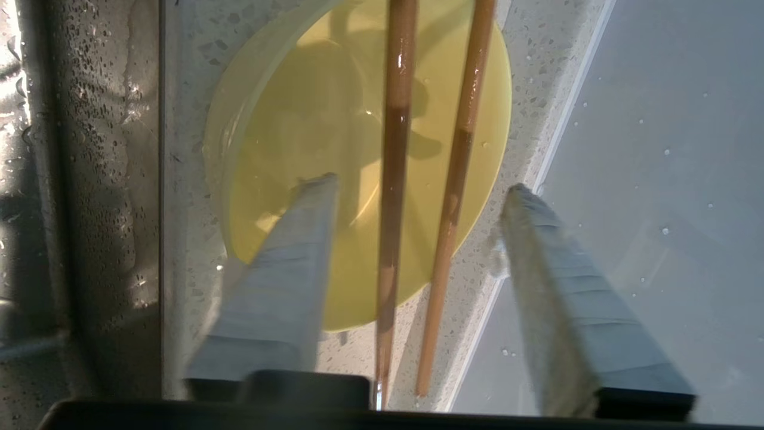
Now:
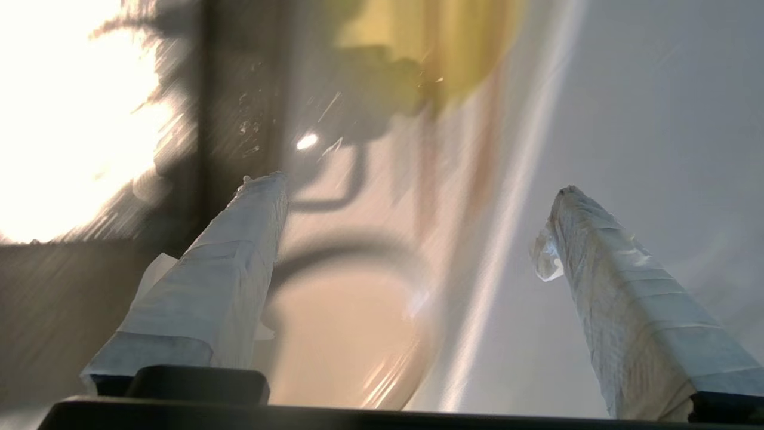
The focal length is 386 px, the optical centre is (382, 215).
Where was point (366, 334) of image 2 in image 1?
out of view
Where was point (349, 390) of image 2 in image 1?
out of view
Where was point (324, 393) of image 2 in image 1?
out of view
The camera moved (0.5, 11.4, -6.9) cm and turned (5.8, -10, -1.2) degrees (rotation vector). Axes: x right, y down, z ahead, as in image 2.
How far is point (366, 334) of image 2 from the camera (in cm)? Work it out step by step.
Match in image 1: out of view, so can't triangulate
Depth by eye ≈ 33.0 cm
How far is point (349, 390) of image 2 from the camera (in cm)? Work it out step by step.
Match in image 1: out of view, so can't triangulate
Depth by eye ≈ 33.8 cm
